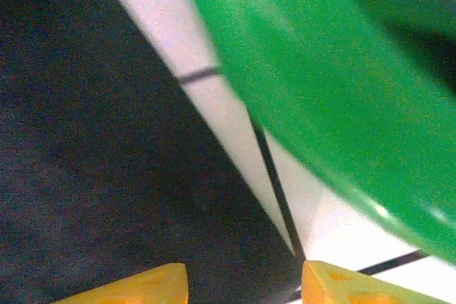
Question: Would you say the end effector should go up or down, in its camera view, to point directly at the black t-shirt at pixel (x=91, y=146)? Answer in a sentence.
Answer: Move the hand up.

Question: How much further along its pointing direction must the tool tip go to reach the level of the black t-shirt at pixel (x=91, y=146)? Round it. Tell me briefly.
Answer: 5 centimetres from the fingertips.

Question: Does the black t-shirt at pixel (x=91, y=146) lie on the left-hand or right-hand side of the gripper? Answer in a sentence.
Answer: For the black t-shirt at pixel (x=91, y=146), it's left.

